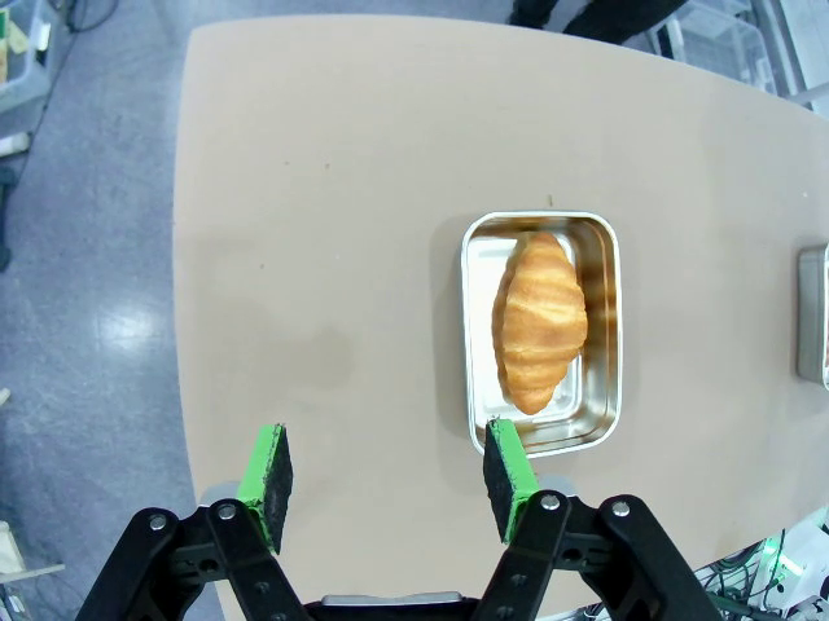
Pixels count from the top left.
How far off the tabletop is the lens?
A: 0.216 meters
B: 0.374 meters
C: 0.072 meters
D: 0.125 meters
B: 0.374 meters
